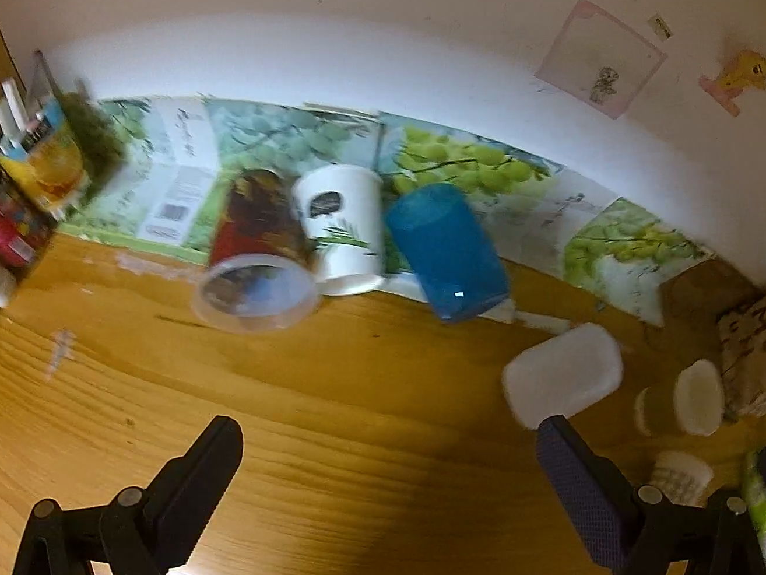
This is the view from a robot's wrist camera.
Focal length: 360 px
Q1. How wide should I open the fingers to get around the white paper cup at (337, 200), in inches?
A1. 2.2 inches, roughly.

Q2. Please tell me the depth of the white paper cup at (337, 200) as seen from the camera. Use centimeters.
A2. Around 24.5 centimeters.

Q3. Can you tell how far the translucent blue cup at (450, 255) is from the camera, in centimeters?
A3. Close to 26.0 centimeters.

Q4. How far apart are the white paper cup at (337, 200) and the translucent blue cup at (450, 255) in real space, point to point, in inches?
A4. Roughly 3.6 inches in a straight line.

